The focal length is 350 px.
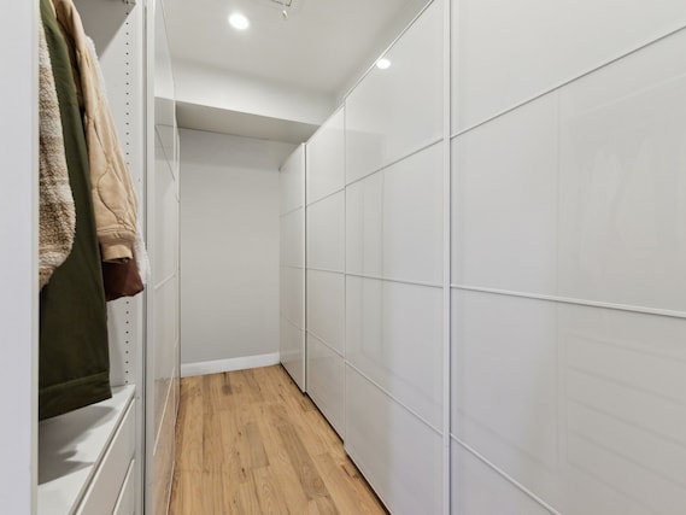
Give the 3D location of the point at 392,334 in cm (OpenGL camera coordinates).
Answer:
(23, -36, -160)

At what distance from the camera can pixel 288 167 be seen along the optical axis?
3.35m

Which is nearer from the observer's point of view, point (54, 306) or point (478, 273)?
point (54, 306)

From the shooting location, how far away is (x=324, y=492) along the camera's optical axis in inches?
70.6

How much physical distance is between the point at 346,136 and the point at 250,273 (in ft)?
6.95

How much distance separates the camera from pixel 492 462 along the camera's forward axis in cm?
104

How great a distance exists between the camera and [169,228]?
1.80 meters

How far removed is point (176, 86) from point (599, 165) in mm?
2989

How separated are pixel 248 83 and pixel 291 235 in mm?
1357

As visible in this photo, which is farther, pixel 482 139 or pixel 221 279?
pixel 221 279

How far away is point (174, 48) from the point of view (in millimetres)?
2629

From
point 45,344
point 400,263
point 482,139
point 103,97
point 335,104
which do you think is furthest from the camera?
point 335,104

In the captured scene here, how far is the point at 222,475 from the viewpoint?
1.95 meters

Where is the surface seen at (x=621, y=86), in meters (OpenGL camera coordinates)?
(0.59, 0.36, -0.71)

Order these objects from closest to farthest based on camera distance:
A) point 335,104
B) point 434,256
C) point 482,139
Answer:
1. point 482,139
2. point 434,256
3. point 335,104

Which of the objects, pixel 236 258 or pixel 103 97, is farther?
pixel 236 258

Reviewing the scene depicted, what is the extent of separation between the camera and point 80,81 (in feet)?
2.20

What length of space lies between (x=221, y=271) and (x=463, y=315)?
295 centimetres

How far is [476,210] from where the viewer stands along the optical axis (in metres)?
1.11

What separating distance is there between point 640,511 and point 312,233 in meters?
2.35

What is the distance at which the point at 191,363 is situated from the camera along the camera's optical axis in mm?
3465

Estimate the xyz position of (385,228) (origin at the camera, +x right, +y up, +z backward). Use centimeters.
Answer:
(20, 14, -166)

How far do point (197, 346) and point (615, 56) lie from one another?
12.1ft
